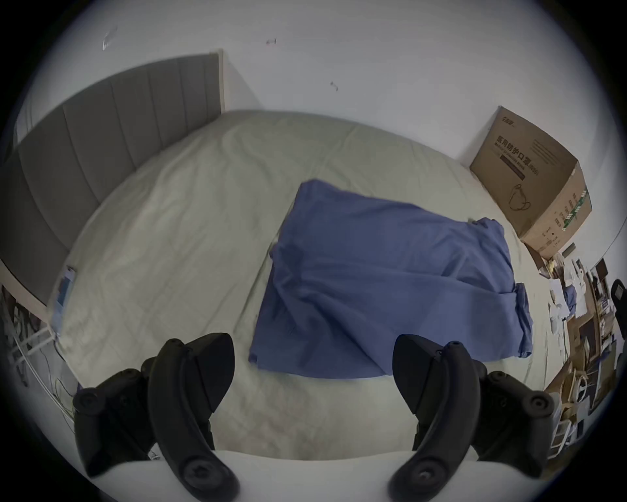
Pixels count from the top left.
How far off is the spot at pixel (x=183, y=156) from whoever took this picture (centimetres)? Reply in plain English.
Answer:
The z-distance from the camera to the spot at pixel (x=183, y=156) is 40.9 centimetres.
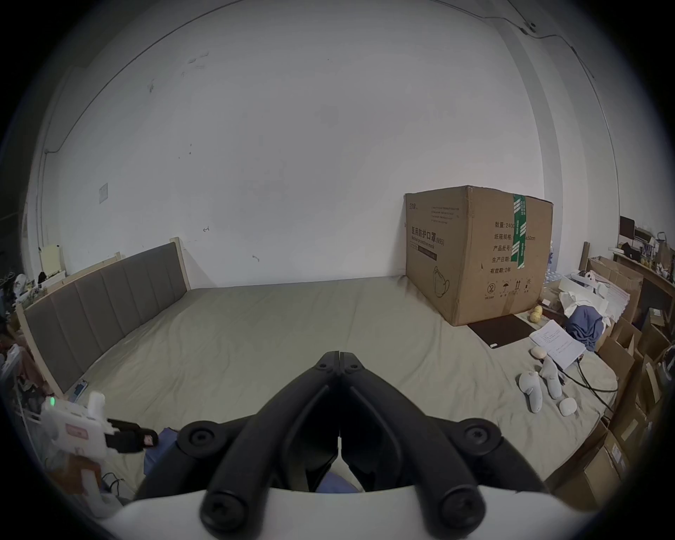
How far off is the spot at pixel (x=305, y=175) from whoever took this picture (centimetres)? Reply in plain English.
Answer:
The z-distance from the camera to the spot at pixel (x=305, y=175) is 104.8 centimetres.
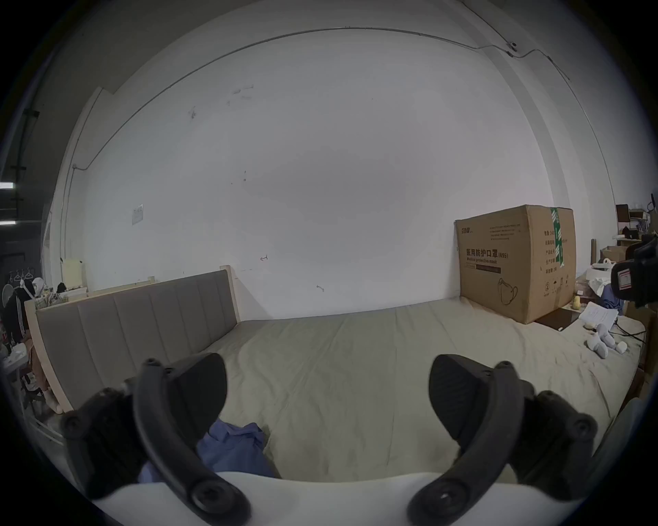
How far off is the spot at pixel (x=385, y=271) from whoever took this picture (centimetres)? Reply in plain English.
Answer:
The z-distance from the camera to the spot at pixel (x=385, y=271) is 115.3 centimetres.
